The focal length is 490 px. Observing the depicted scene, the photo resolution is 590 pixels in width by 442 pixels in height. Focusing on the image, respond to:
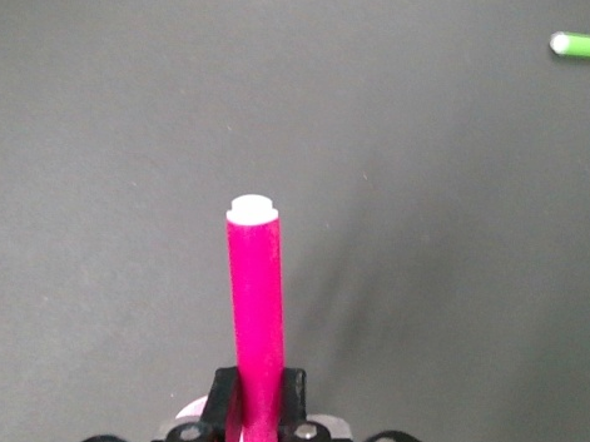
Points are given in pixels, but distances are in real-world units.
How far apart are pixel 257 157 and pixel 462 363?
0.23m

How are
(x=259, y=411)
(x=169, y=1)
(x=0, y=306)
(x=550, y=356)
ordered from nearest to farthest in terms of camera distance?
(x=259, y=411), (x=0, y=306), (x=169, y=1), (x=550, y=356)

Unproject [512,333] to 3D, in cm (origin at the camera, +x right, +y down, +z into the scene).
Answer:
(18.1, 9.4, 39.9)

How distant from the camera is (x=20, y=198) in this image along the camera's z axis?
345 millimetres

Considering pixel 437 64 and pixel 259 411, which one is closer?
pixel 259 411

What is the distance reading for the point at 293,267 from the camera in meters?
0.37

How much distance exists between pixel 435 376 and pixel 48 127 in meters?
0.35

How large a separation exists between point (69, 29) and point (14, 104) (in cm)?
6.9

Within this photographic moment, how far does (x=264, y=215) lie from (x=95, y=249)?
25.1 cm

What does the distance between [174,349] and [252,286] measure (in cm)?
23.9

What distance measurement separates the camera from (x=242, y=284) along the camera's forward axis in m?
0.14

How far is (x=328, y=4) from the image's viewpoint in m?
0.40

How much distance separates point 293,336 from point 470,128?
0.738 feet

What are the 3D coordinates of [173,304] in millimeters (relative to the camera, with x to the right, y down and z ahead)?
(-90, 62, 356)

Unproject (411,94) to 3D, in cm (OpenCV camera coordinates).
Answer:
(9.6, -10.3, 40.1)

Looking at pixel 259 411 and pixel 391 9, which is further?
pixel 391 9

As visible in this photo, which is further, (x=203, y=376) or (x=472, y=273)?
(x=472, y=273)

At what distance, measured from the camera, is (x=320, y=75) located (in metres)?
0.39

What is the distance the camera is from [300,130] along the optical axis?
383mm

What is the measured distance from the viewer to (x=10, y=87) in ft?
1.15

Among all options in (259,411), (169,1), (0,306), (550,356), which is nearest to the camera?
(259,411)

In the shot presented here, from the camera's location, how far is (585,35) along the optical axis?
43.3 cm

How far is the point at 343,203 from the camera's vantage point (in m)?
0.38
